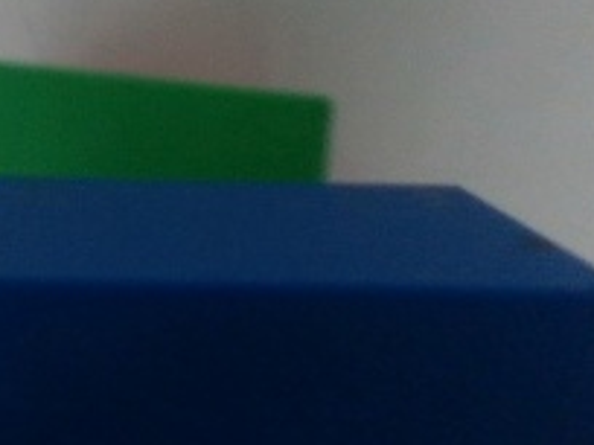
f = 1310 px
Prompt: Is pixel x=435, y=196 in excess of 30 centimeters from the lens? Reply YES or NO.
Response: NO

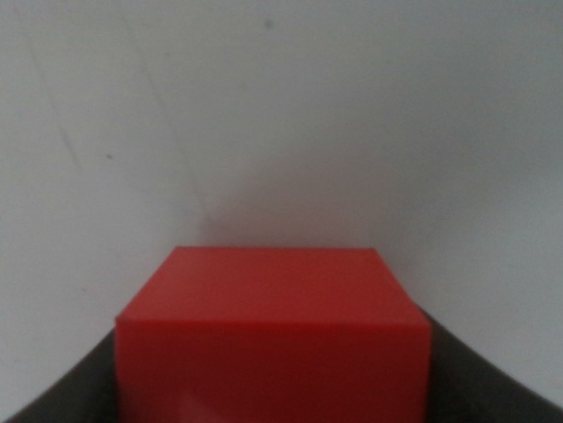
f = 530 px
Prompt: Is pixel x=395, y=64 in excess of 31 centimeters from the lens? Reply YES or NO.
Response: NO

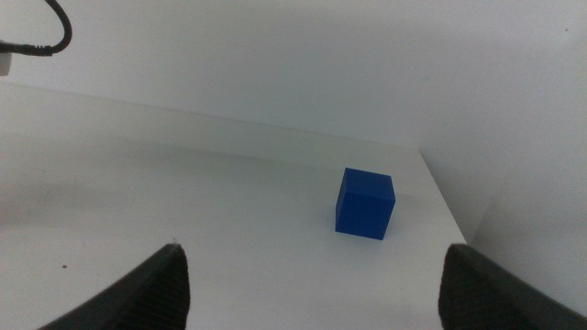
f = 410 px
Prompt: Is the blue cube at x=364, y=203 in excess of 60 centimeters from the lens? Reply YES or NO.
Response: NO

